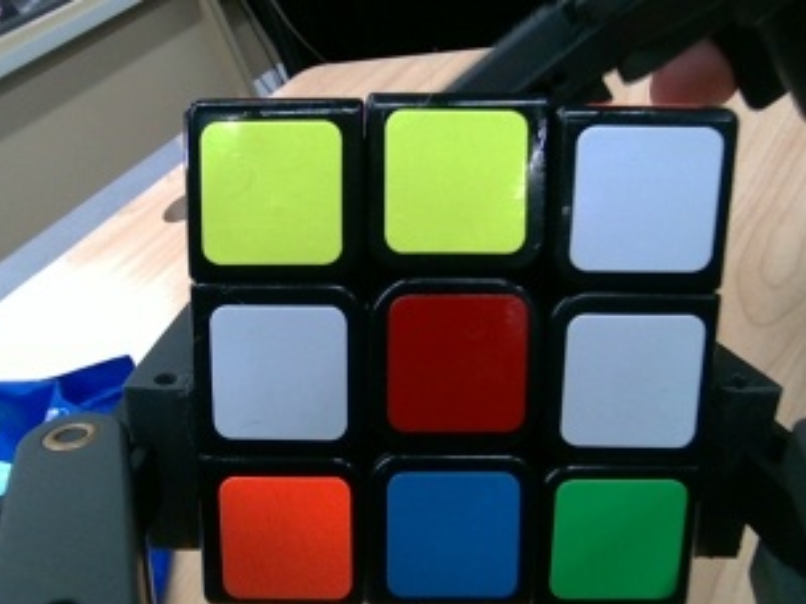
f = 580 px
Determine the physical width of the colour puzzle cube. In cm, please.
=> About 6.1cm across.
